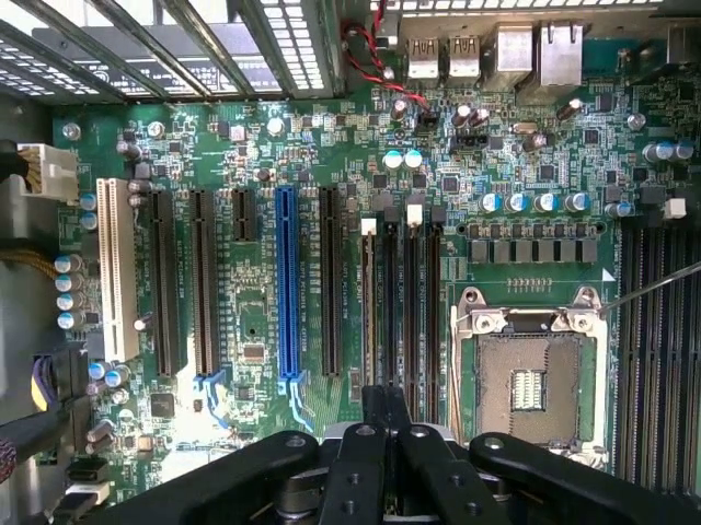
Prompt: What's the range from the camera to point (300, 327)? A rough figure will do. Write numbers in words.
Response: Eight inches

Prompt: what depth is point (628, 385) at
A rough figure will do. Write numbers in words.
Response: Eight inches

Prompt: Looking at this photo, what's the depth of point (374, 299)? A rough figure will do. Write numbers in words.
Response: Eight inches

